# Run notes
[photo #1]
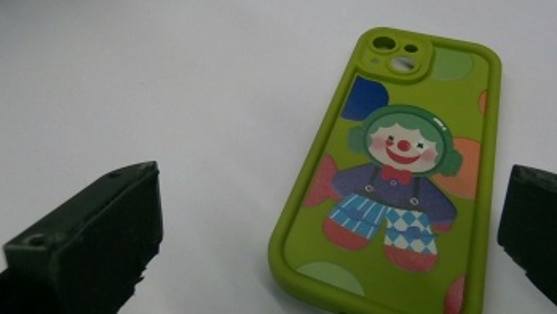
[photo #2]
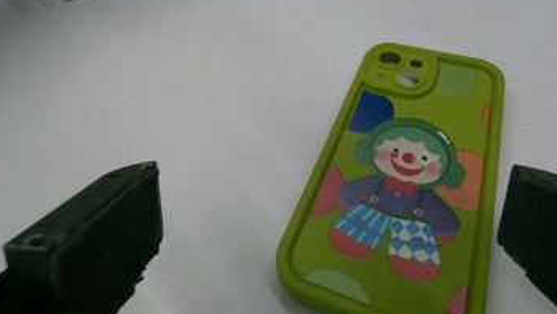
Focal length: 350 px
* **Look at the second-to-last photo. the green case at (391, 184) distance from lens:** 5 in
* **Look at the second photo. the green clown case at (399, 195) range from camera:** 6 in
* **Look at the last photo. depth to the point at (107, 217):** 3 in
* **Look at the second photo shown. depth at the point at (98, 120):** 8 in
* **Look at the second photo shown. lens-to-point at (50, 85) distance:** 9 in
